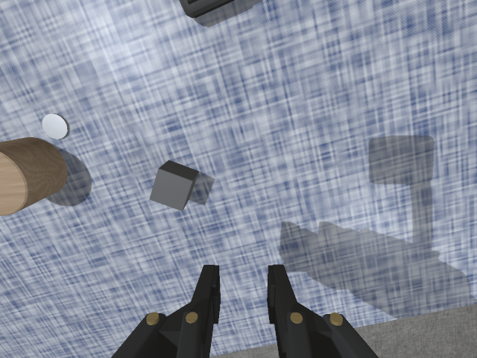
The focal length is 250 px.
Prompt: What is the two-direction offset between the gripper axis and the block? I need it in m.
Response: left 0.055 meters, up 0.027 meters

Prompt: What's the horizontal offset of the coin from the tool tip in this view? I need it in m.
Response: left 0.161 meters

Prompt: How far into the scene is the coin, counting from the camera? I need it in m.
Response: 0.211 meters

Prompt: Looking down the gripper's axis, how far ahead of the tips is the block? I need it in m.
Response: 0.077 meters

Prompt: The cylinder: still ahead of the fingertips after they advance 0.2 meters in the direction they face?
Response: no

